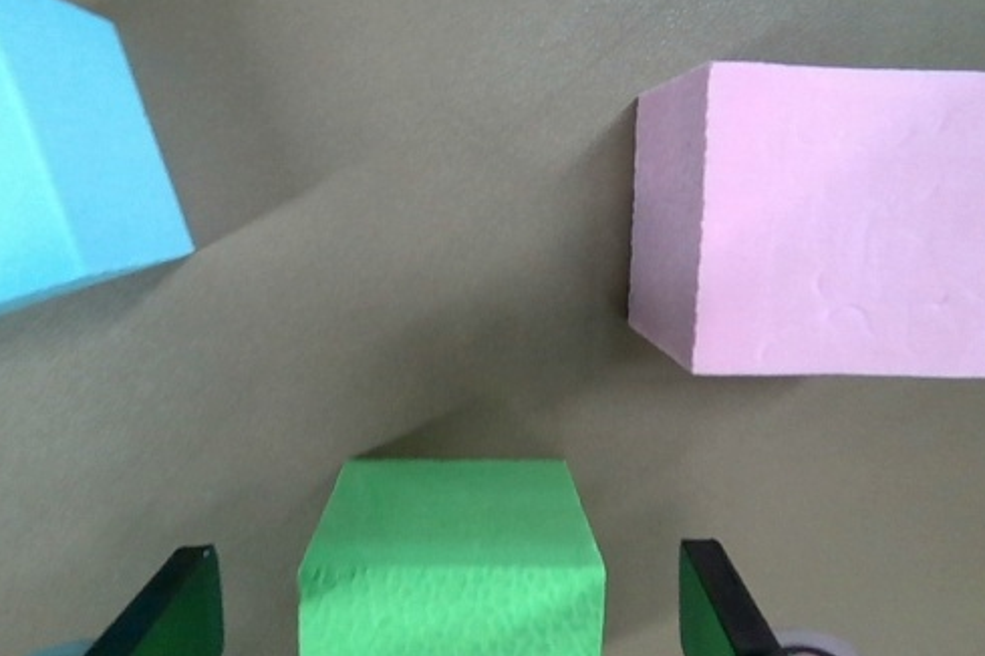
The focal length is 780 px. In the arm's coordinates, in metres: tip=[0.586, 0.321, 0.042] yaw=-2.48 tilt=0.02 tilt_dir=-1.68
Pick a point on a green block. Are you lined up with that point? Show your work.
Green block: at (450, 572)
Where the gripper would land: (450, 556)
Error right in the image: about 0.001 m
Error up in the image: about 0.004 m
Image right, in the arm's axes = (cos(yaw), sin(yaw)) = (cos(-2.48), sin(-2.48)) = (-0.789, -0.614)
Image up, in the arm's axes = (-sin(yaw), cos(yaw)) = (0.614, -0.789)
Move = error right * image right + error up * image up = 0.001 * (-0.789, -0.614) + 0.004 * (0.614, -0.789) = (0.002, -0.004) m
Target = tip + move = (0.586, 0.321) + (0.002, -0.004) = (0.588, 0.317) m
Distance to move = sqrt(0.002^2 + (-0.004)^2) = 0.004 m
Lined up (within 0.02 m)? 0.004 < 0.02, so yes
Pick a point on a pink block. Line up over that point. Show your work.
Pink block: at (822, 210)
Where the gripper would land: (450, 556)
Error right in the image: about 0.072 m
Error up in the image: about 0.072 m
Image right, in the arm's axes = (cos(yaw), sin(yaw)) = (cos(-2.48), sin(-2.48)) = (-0.789, -0.614)
Image up, in the arm's axes = (-sin(yaw), cos(yaw)) = (0.614, -0.789)
Move = error right * image right + error up * image up = 0.072 * (-0.789, -0.614) + 0.072 * (0.614, -0.789) = (-0.013, -0.101) m
Target = tip + move = (0.586, 0.321) + (-0.013, -0.101) = (0.573, 0.220) m
Distance to move = sqrt((-0.013)^2 + (-0.101)^2) = 0.102 m
Lined up before moving (within 0.02 m)? 0.102 >= 0.02, so no
